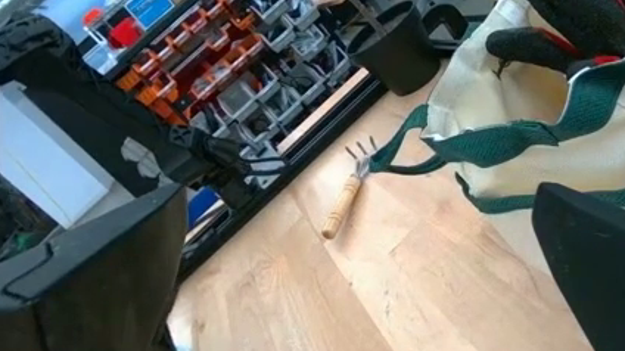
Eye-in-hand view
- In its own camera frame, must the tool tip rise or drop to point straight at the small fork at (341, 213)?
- The answer is down.
